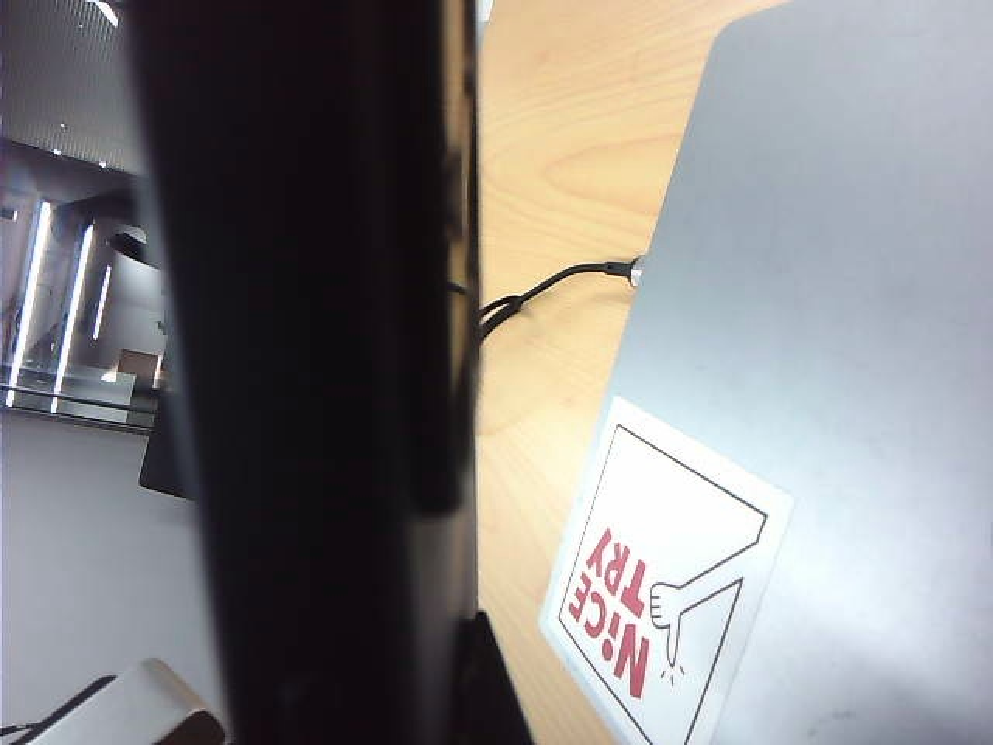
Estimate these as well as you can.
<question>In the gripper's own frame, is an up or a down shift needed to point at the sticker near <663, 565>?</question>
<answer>down</answer>
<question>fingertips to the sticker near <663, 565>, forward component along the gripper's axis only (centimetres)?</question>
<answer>8.8</answer>
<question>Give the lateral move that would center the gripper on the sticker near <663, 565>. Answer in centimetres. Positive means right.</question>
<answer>5.4</answer>
